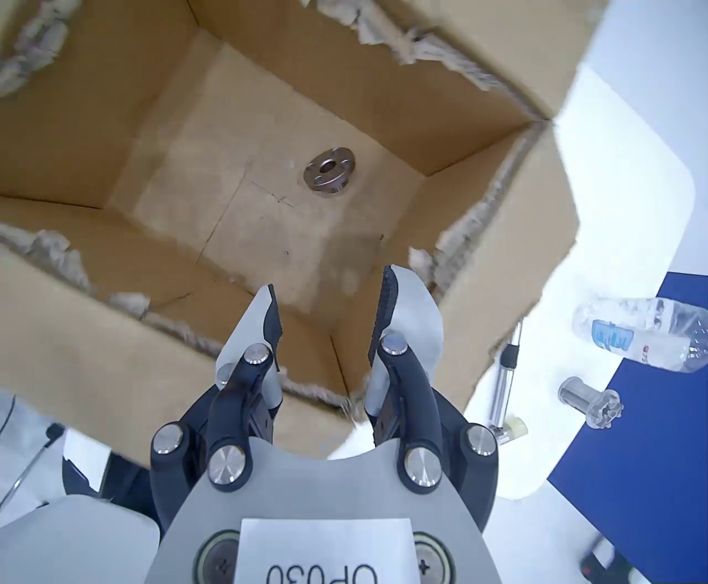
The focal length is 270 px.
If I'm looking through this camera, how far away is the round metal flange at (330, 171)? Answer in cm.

Roughly 28.2 centimetres

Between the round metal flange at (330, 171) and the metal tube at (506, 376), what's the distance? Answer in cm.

Roughly 36.8 centimetres

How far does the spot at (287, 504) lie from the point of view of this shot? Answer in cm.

Roughly 5.3 centimetres

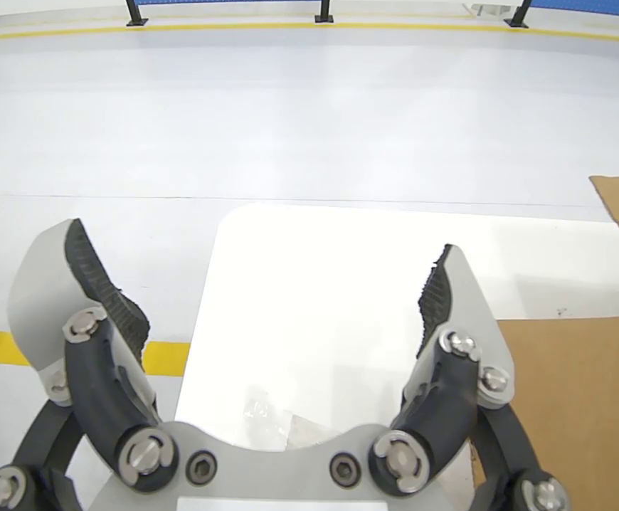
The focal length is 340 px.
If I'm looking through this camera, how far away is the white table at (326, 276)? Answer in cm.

Roughly 41.0 centimetres

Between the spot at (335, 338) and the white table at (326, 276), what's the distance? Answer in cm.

Roughly 7.5 centimetres

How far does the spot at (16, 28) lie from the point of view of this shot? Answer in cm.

Roughly 217.3 centimetres

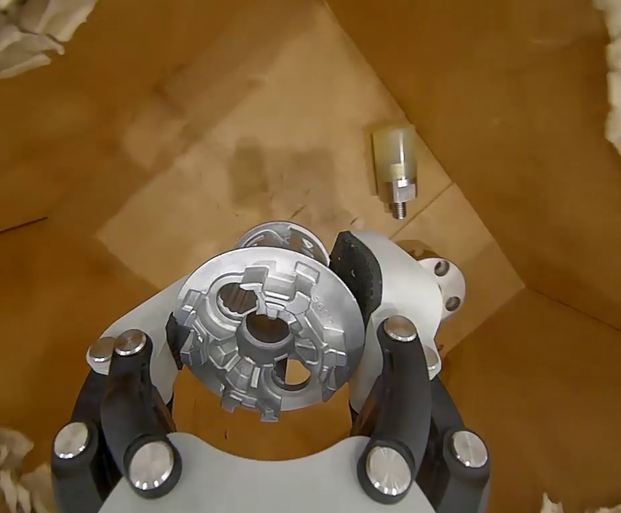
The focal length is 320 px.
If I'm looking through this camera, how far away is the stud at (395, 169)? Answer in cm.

Roughly 20.7 centimetres

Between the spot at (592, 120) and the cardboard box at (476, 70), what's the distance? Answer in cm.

Roughly 5.1 centimetres

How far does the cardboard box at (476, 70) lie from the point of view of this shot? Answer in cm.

Roughly 13.8 centimetres

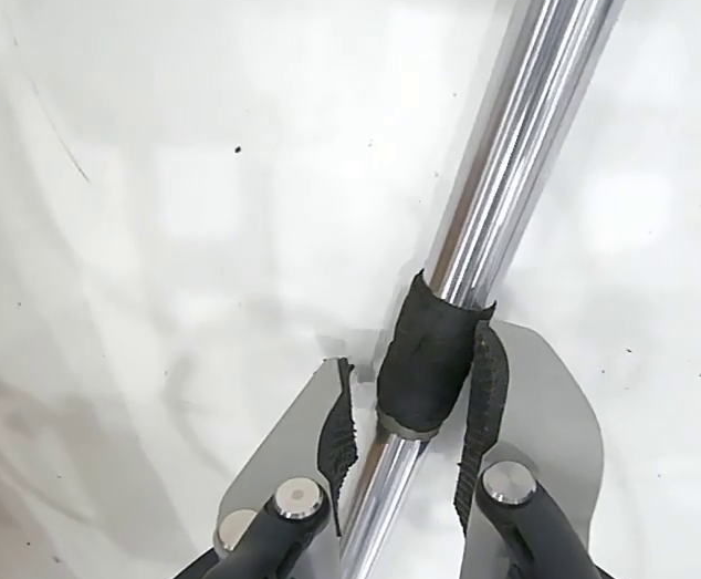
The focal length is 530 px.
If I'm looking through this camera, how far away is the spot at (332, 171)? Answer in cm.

Roughly 11.0 centimetres

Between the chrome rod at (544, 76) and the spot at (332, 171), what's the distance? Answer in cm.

Roughly 4.4 centimetres

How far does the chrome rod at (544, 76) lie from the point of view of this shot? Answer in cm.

Roughly 8.8 centimetres

